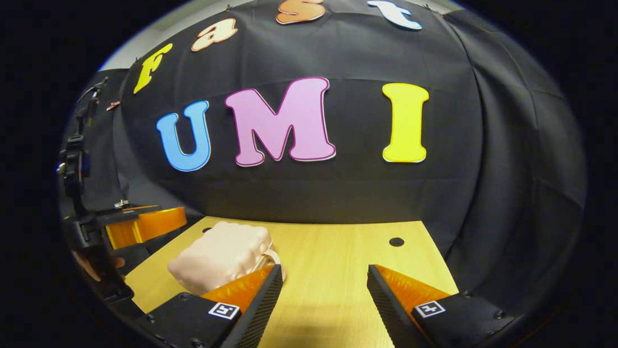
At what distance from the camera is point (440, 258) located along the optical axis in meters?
0.391

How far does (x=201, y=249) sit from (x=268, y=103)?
520 millimetres

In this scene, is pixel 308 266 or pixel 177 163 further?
pixel 177 163

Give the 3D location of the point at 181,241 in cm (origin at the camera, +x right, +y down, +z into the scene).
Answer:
(-62.8, 34.5, 64.6)

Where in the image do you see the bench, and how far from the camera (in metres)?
(329,296), 0.350 metres

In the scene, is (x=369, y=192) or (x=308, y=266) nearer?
(x=308, y=266)

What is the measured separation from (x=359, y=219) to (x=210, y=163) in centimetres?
64.2

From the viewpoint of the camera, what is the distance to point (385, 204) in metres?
0.615

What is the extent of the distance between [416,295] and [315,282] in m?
0.428

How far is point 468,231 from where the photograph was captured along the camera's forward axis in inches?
20.54

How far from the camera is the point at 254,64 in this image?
19.12 inches

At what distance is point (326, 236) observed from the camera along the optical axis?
2.072 ft

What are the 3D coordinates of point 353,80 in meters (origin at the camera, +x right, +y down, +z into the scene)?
(0.133, -0.334, 0.479)

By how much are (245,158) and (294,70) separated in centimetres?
37.9

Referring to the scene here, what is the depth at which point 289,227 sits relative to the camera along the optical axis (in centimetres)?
72.3

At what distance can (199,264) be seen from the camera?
0.308 metres

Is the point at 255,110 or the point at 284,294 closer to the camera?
the point at 284,294

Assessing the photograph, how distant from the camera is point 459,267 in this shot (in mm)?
513
